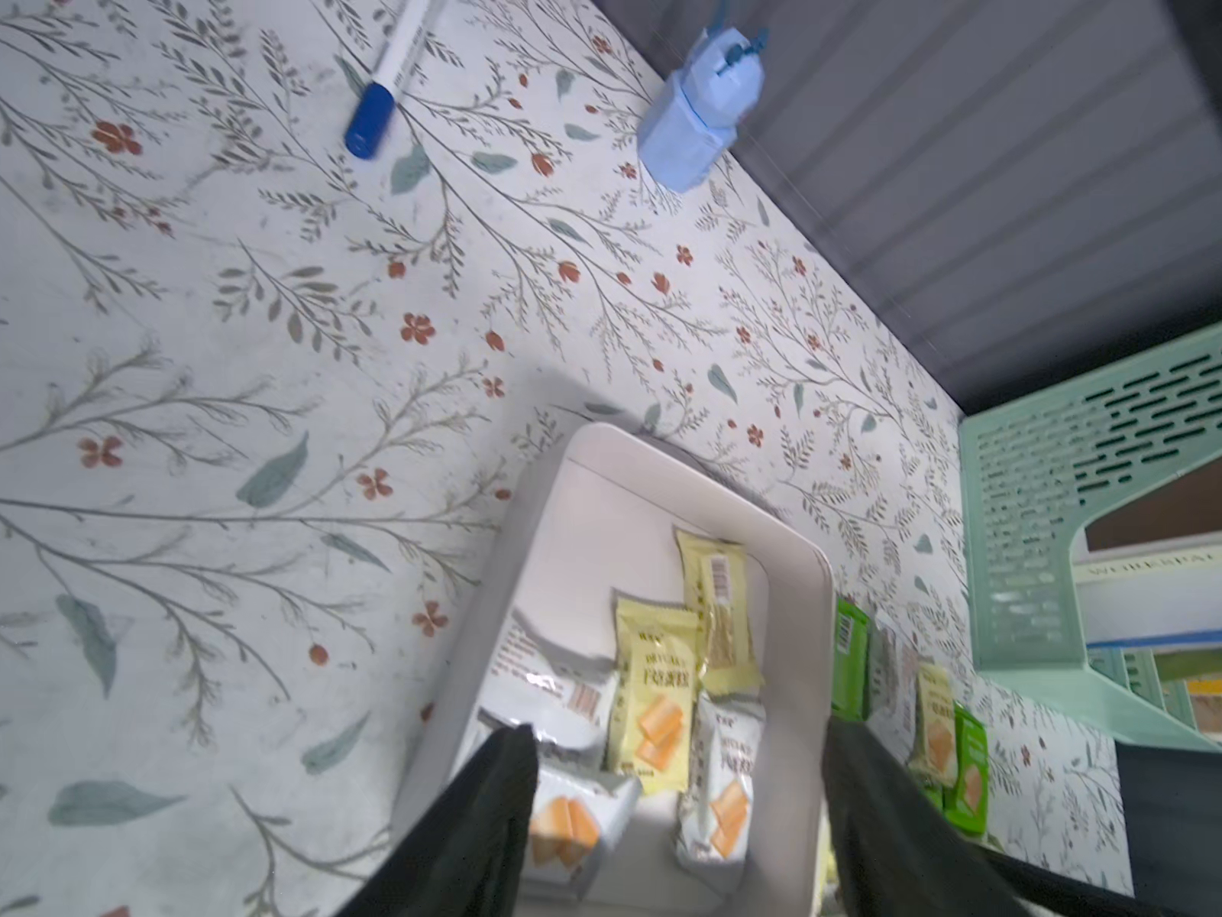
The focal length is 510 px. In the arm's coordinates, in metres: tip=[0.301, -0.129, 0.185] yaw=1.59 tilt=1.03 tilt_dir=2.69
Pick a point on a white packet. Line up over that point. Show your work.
White packet: at (567, 826)
Spot straight below the gripper: (467, 720)
Gap right in the image ~ 0.051 m
Gap up in the image ~ -0.039 m
Image right, in the arm's axes = (cos(yaw), sin(yaw)) = (cos(1.59), sin(1.59)) = (-0.019, 1.000)
Image up, in the arm's axes = (-sin(yaw), cos(yaw)) = (-1.000, -0.019)
Move = gap right * image right + gap up * image up = 0.051 * (-0.019, 1.000) + (-0.039) * (-1.000, -0.019) = (0.038, 0.052) m
Target = tip + move = (0.301, -0.129) + (0.038, 0.052) = (0.339, -0.077) m
Length of the move = sqrt(0.038**2 + 0.052**2) = 0.064 m
Lined up before the move (within 0.02 m)? 0.064 >= 0.02, so no
